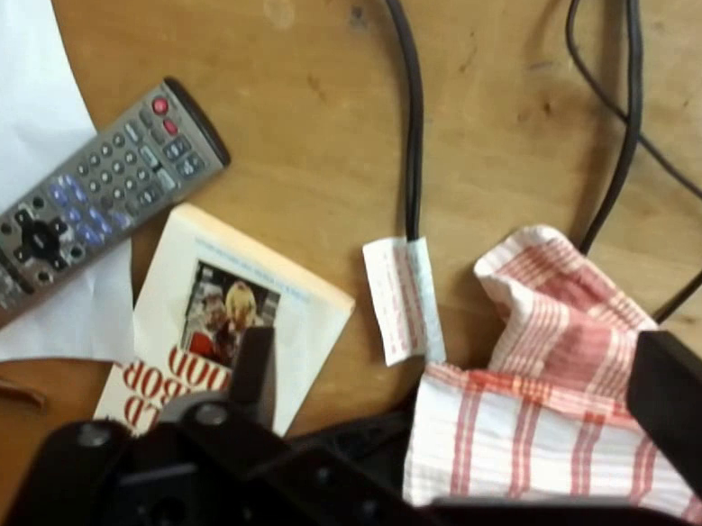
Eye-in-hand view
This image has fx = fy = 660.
Seen from the camera, which is farther off, the spot at (8,420) or the spot at (241,161)? Return JSON.
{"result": "spot at (8,420)"}

Seen from the camera, which is farther off, the spot at (323,514) or the spot at (358,173)? Return JSON.
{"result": "spot at (358,173)"}

How far is the spot at (446,124) from me, looking through this camera, in centimetres? Return JSON.
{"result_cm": 29.9}

What's the depth of the spot at (590,135) in this frame, in centimetres? Return JSON.
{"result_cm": 28.5}

How far off is the spot at (323,514) from the spot at (8,420), in centimetres? Return JSON.
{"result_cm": 43.2}

So how far away from us is the spot at (351,68) in this picture, in centimetres? Return JSON.
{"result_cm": 30.2}

In the actual world, the spot at (358,173) is how far from the spot at (241,161), in centimetres? Return JSON.
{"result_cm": 6.1}

